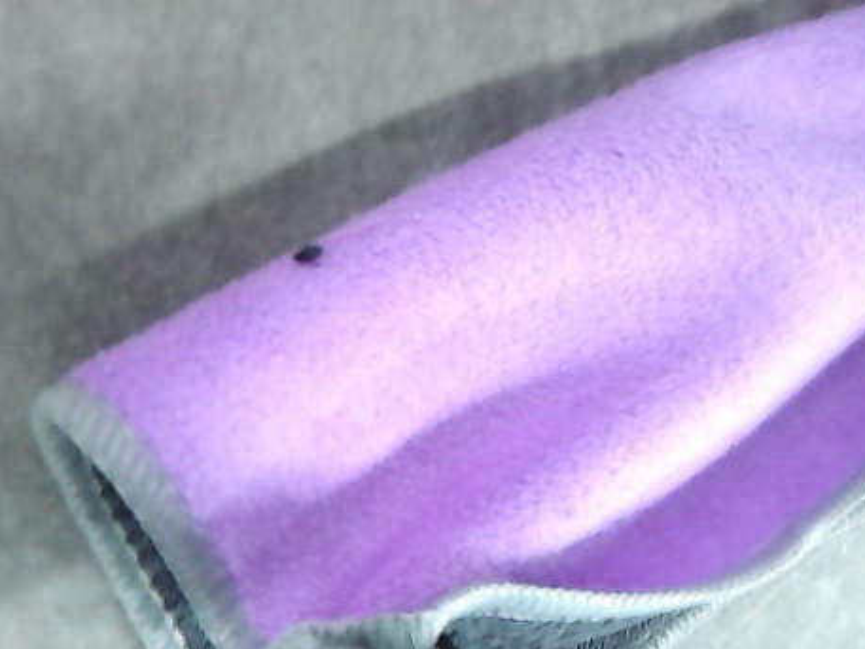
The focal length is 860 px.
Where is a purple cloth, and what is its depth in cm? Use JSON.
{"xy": [610, 356], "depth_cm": 15.6}
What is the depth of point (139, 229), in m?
0.130
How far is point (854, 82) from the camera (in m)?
0.184
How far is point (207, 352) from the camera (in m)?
0.128
